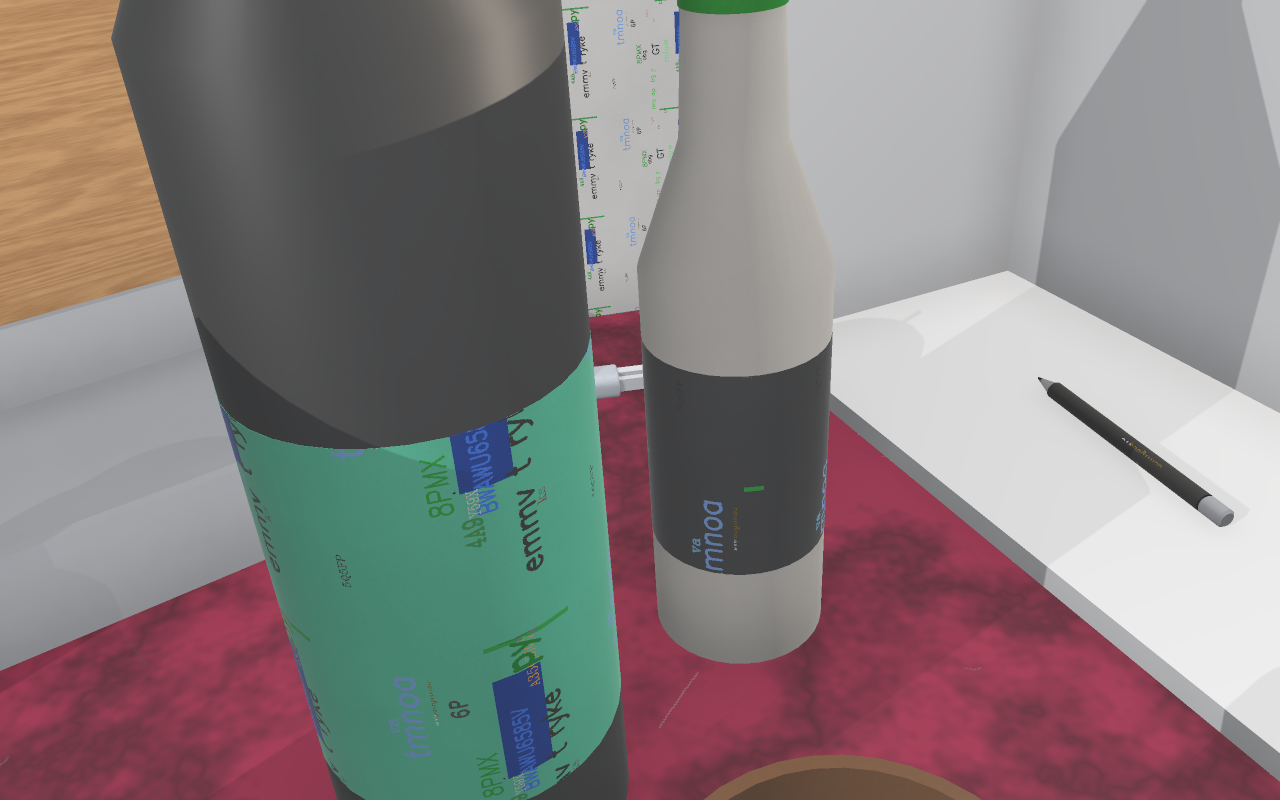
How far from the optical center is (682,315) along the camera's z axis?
315 mm

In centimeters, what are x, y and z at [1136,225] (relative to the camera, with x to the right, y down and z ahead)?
(23.6, -8.3, 52.1)

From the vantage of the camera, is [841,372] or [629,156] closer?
[841,372]

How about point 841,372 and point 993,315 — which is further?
point 993,315

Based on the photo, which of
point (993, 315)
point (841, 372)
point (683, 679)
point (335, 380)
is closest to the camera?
point (335, 380)

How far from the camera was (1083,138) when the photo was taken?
0.537m

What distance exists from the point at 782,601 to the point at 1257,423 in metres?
0.247

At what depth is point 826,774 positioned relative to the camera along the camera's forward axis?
0.201 meters

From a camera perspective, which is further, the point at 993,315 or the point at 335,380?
the point at 993,315

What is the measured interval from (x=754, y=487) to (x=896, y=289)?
0.277 metres

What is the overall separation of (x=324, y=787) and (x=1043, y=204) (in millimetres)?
447

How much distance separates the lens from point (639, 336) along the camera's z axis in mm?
590

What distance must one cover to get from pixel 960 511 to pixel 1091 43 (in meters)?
0.242

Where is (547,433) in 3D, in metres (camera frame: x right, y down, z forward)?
(-0.020, 0.007, 0.242)

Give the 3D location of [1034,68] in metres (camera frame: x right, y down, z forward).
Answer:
(0.200, -0.168, 0.555)

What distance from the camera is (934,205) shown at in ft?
1.863

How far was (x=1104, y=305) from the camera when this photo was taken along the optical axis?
0.553m

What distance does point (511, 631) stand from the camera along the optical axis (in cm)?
25.8

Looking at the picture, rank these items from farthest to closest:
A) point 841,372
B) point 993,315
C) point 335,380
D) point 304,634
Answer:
point 993,315, point 841,372, point 304,634, point 335,380

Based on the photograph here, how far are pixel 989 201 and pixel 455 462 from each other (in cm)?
43.5

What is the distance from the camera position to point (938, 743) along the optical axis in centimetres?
34.5

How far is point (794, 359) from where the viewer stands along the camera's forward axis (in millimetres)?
322

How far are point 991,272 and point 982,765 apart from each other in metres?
0.339
